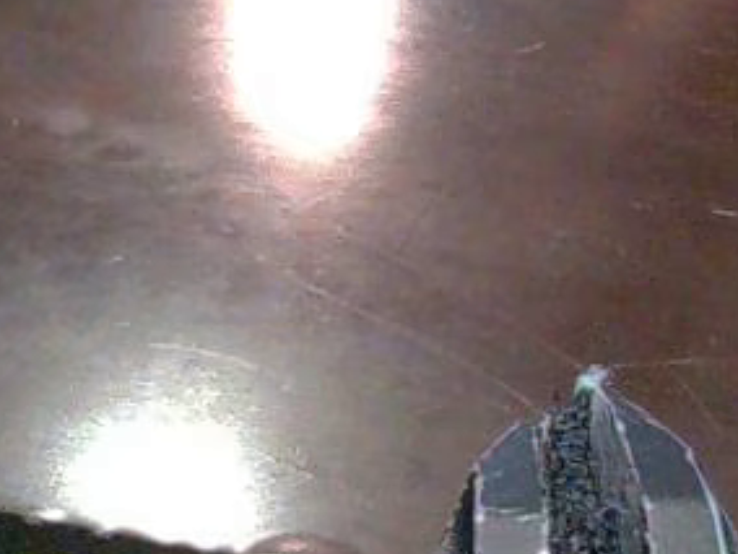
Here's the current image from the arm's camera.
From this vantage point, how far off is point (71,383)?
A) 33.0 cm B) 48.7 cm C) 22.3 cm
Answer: C
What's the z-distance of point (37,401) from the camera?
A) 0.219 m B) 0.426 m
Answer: A
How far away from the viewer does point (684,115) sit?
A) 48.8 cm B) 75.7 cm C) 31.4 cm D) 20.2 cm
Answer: C
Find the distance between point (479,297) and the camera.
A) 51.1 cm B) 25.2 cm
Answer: B
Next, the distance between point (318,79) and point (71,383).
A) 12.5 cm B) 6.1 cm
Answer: A
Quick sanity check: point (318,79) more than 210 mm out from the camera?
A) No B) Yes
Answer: B
